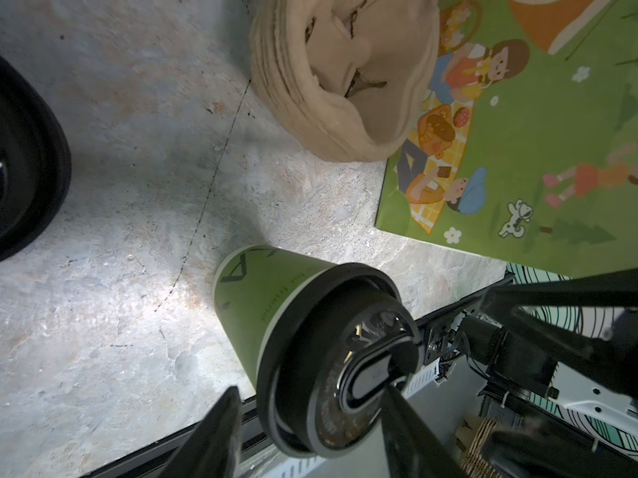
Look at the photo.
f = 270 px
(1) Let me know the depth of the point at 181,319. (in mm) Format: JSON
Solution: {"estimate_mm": 183}
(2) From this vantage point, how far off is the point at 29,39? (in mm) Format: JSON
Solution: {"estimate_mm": 117}
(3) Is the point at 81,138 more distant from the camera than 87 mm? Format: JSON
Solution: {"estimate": true}
